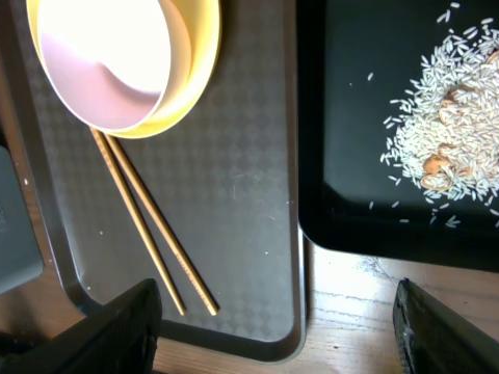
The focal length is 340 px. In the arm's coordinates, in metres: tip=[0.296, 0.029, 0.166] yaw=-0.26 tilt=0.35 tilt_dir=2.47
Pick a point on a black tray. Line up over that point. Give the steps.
Black tray: at (365, 36)
Going straight down, the gripper lands at: (347, 168)
Gap right in the image ≈ 0.007 m
Gap up in the image ≈ 0.092 m
Image right, in the arm's axes = (cos(yaw), sin(yaw)) = (cos(-0.26), sin(-0.26)) = (0.966, -0.257)
Image up, in the arm's axes = (-sin(yaw), cos(yaw)) = (0.257, 0.966)
Move = gap right × image right + gap up × image up = 0.007 × (0.966, -0.257) + 0.092 × (0.257, 0.966) = (0.030, 0.087) m
New position = tip + move = (0.296, 0.029) + (0.030, 0.087) = (0.326, 0.116) m
Length of the move = √(0.030² + 0.087²) = 0.092 m
Lined up before the move (within 0.02 m)? 0.092 ≥ 0.02, so no
